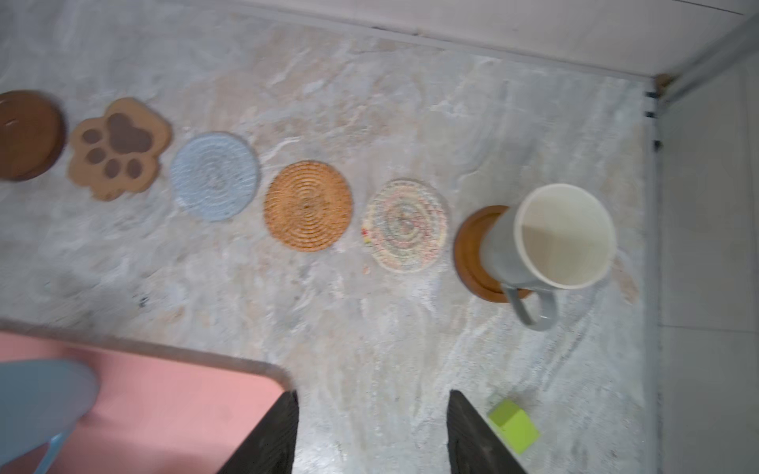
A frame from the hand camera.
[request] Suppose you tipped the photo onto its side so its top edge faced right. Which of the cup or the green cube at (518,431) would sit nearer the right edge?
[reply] The cup.
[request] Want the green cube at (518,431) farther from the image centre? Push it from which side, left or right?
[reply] Left.
